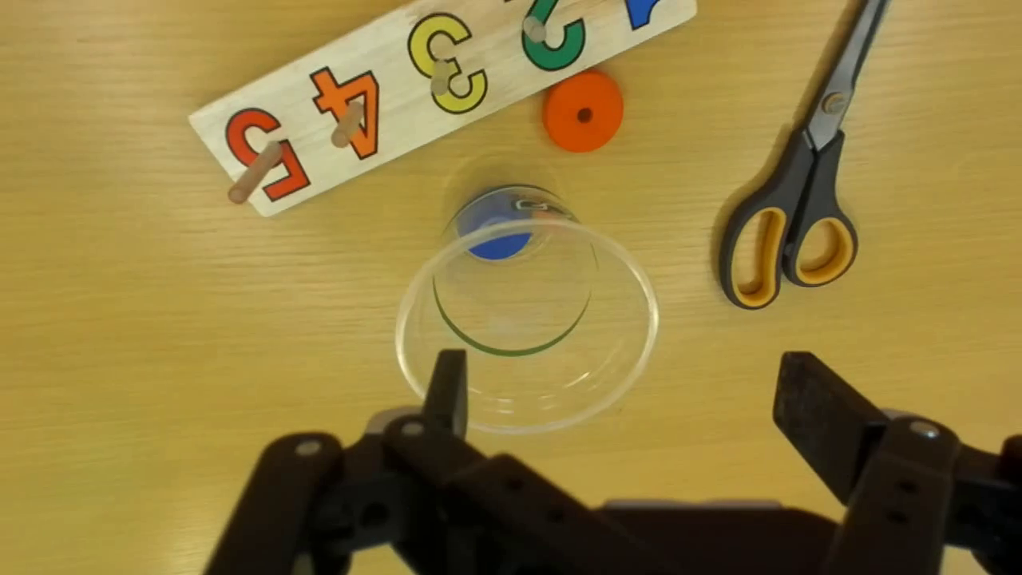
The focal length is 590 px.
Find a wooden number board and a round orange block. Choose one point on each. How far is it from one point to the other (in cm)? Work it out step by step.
Wooden number board: at (374, 66), depth ≈ 24.6 cm
Round orange block: at (584, 110), depth ≈ 27.0 cm
Gap in the image plane ≈ 9.2 cm
Depth gap = 27.0 - 24.6 = 2.4 cm
Straight-line distance = √(gap in the image plane² + depth gap²) = √(9.2² + 2.4²) = 9.5 cm
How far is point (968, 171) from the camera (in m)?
0.309
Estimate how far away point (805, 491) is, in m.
0.461
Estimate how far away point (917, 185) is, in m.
0.312
